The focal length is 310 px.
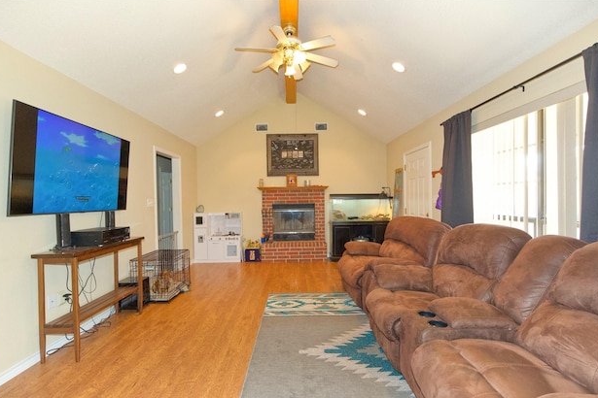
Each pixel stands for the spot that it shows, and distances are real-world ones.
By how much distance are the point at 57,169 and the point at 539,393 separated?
10.3 ft

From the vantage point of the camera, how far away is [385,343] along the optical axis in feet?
7.02

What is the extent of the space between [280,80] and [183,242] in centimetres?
334

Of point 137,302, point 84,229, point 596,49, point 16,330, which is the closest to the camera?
point 596,49

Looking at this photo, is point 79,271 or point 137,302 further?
point 137,302

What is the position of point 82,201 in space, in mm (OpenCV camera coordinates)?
(-1881, 21, 2659)

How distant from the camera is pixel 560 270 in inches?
61.9

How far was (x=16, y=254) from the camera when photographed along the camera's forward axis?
7.19 ft

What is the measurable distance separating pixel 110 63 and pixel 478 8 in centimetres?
312

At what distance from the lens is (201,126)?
18.1 ft

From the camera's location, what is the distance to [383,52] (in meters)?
3.35

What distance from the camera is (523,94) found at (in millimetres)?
2612

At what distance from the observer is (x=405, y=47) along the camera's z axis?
3067 mm

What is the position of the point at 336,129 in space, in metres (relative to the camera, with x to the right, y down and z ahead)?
(0.79, -1.45, 6.40)

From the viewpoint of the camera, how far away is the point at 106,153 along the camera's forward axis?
2981mm

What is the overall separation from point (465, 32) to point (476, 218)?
1.93 m

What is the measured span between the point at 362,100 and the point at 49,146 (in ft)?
13.3

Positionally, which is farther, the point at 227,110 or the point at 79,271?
the point at 227,110

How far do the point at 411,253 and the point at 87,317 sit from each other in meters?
2.97

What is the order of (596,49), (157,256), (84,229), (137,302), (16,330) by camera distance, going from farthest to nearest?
(157,256), (137,302), (84,229), (16,330), (596,49)

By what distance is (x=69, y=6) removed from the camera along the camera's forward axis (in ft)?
7.07

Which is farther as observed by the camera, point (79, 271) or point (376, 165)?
point (376, 165)

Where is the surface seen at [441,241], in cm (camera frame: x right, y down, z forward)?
(128, 38, 275)
